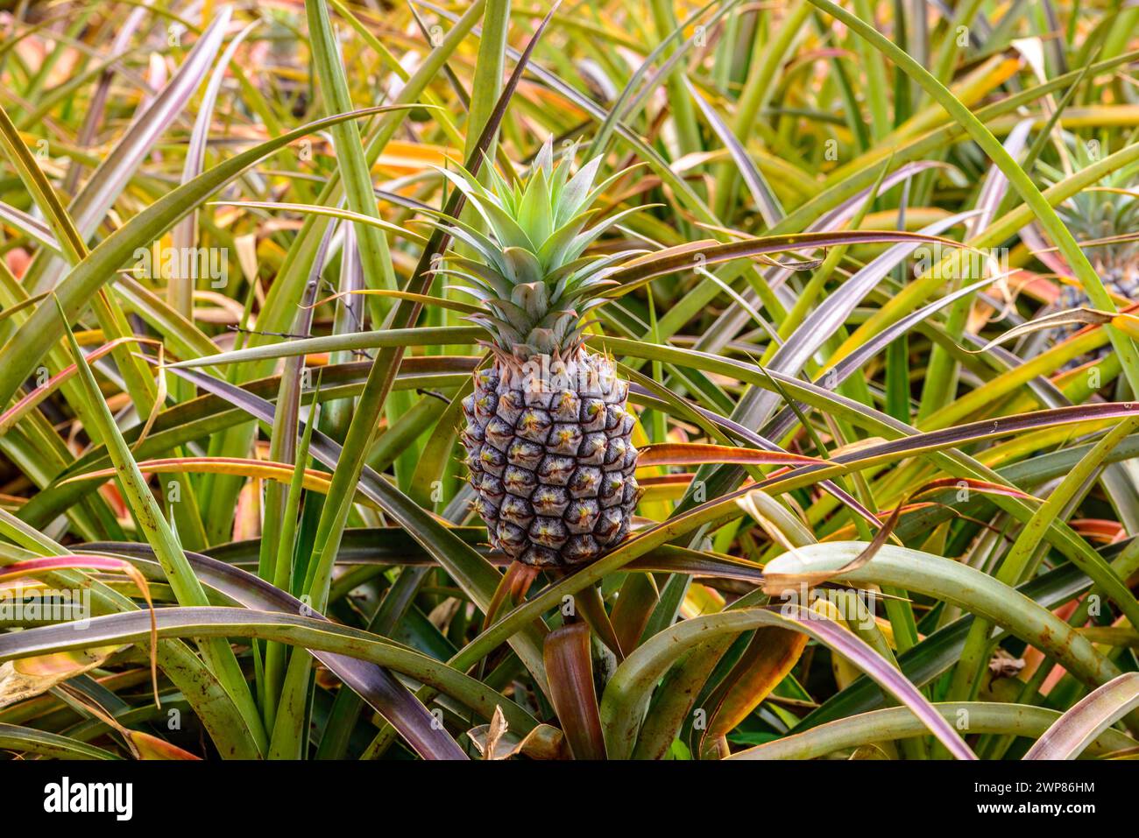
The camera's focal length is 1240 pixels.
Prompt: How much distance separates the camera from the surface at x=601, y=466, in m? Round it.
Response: 0.81 meters

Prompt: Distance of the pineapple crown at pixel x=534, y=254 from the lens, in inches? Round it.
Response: 32 inches

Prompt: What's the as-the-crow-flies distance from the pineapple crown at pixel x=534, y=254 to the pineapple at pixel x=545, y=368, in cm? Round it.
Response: 7 centimeters

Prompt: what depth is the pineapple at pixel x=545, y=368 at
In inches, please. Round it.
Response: 32 inches

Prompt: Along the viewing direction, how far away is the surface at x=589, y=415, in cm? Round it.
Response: 80 centimeters

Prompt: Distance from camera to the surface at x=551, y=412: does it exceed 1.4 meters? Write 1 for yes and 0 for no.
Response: 0

